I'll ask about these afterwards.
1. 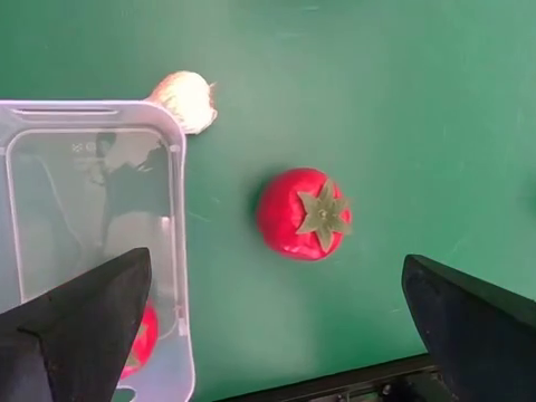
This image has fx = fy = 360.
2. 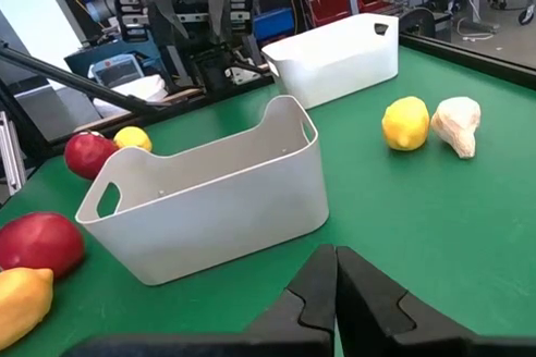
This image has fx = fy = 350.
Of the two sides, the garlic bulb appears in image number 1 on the left.
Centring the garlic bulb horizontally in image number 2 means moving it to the left.
